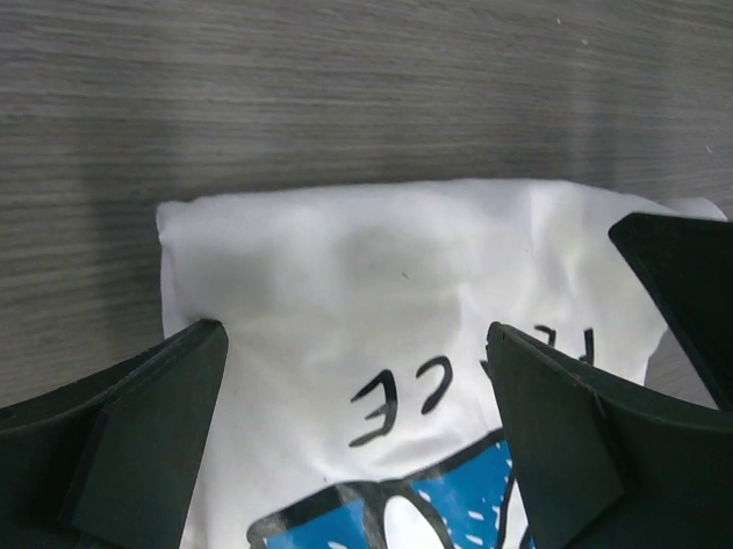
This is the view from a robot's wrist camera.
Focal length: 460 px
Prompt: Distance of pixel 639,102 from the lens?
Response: roughly 10.4 in

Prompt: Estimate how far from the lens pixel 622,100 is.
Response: roughly 10.1 in

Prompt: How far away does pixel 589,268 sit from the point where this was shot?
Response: roughly 7.9 in

